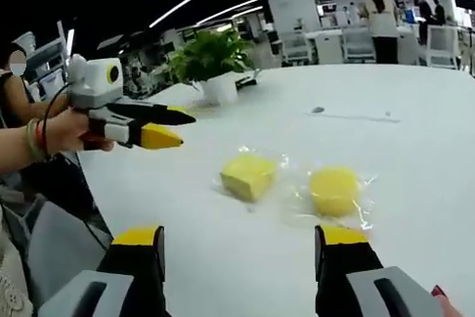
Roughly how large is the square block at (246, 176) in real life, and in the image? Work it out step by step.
True span ≈ 8.6 cm
Opposite edges: (237, 196), (257, 155)
Apparent span = √((257 − 237)² + (196 − 155)²) = 46 px
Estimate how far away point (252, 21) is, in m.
5.085
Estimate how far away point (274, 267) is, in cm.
22.9
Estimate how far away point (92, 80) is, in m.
0.210
